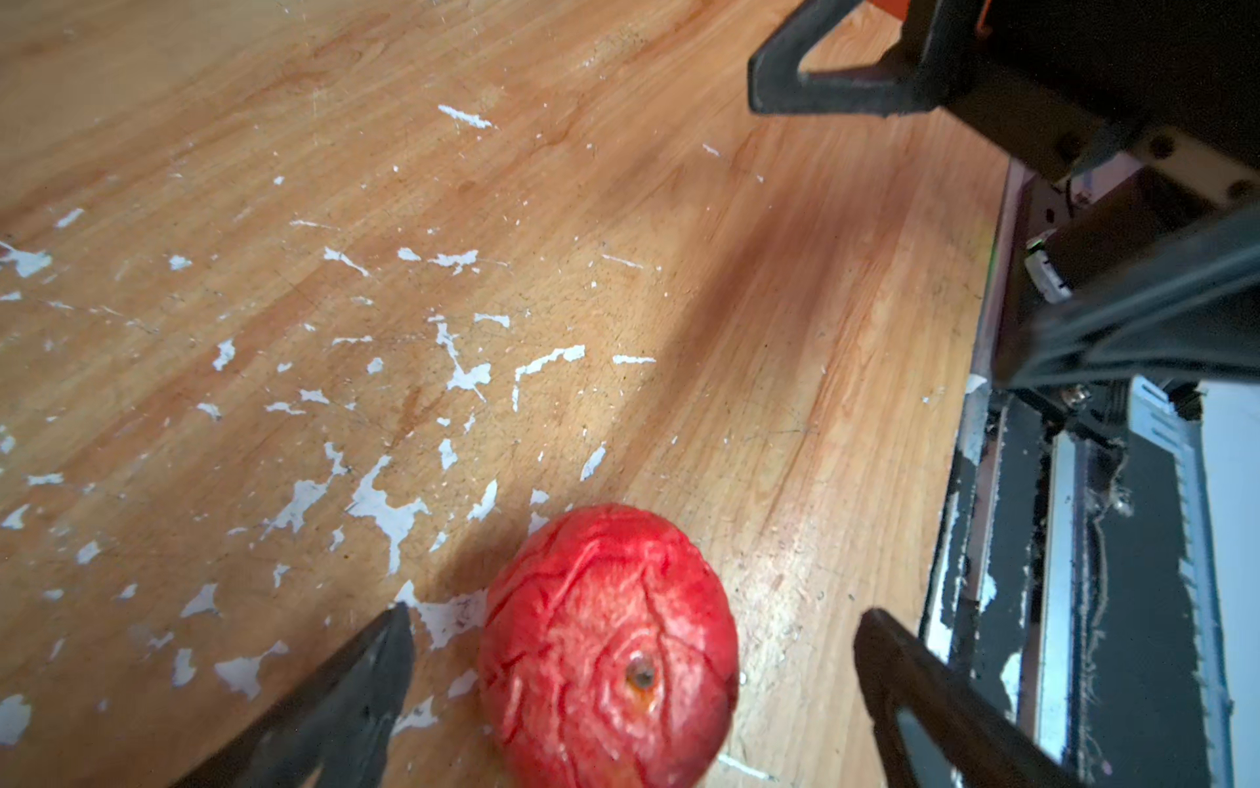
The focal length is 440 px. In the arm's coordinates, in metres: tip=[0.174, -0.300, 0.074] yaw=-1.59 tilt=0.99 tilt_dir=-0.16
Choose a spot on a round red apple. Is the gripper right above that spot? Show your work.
Round red apple: pixel (610, 649)
Going straight down, the gripper lands at: (638, 630)
Offset right in the picture ≈ -0.006 m
Offset up in the picture ≈ -0.004 m
Picture right, in the arm's axes = (cos(yaw), sin(yaw)) = (cos(-1.59), sin(-1.59)) = (-0.019, -1.000)
Picture up, in the arm's axes = (-sin(yaw), cos(yaw)) = (1.000, -0.019)
Move = offset right * picture right + offset up * picture up = -0.006 * (-0.019, -1.000) + (-0.004) * (1.000, -0.019) = (-0.004, 0.006) m
Target = tip + move = (0.174, -0.300) + (-0.004, 0.006) = (0.170, -0.294) m
Length of the move = sqrt((-0.004)^2 + 0.006^2) = 0.007 m
Lined up (within 0.02 m)? 0.007 < 0.02, so yes
